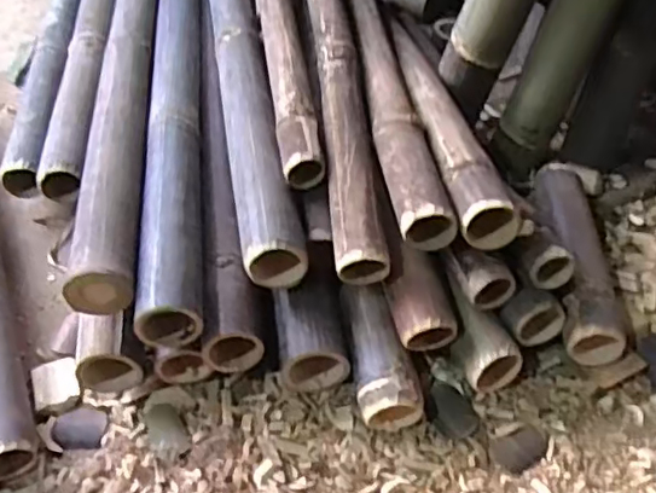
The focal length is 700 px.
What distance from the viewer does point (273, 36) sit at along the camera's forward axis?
878mm

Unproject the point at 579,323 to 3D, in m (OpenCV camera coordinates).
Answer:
(0.243, 0.074, 0.685)

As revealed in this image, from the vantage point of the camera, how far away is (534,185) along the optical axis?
2.841 feet

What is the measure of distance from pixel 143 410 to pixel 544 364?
412 millimetres

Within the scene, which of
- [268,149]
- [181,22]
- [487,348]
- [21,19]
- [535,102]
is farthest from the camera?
[21,19]

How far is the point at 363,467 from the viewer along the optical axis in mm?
667

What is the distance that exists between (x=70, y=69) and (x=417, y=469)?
0.750 meters

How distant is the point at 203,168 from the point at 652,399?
0.538 meters

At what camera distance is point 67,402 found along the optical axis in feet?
2.431

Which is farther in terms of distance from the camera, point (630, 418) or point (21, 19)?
point (21, 19)

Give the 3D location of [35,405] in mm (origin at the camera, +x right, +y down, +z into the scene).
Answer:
(-303, 164, 731)

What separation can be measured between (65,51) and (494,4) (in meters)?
0.673

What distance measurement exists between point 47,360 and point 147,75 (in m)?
0.388

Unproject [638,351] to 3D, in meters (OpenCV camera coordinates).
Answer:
(0.310, 0.104, 0.708)

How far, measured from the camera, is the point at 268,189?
0.722 meters

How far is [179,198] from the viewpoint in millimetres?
741

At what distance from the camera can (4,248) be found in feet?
2.908

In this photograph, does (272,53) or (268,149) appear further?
(272,53)

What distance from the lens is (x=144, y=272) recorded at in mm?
664

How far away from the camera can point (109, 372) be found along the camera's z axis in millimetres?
693

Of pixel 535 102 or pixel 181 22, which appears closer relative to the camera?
pixel 535 102

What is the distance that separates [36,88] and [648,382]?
0.886 m

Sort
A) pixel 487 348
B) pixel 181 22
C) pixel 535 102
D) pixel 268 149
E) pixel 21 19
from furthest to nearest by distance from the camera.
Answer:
pixel 21 19
pixel 181 22
pixel 535 102
pixel 268 149
pixel 487 348
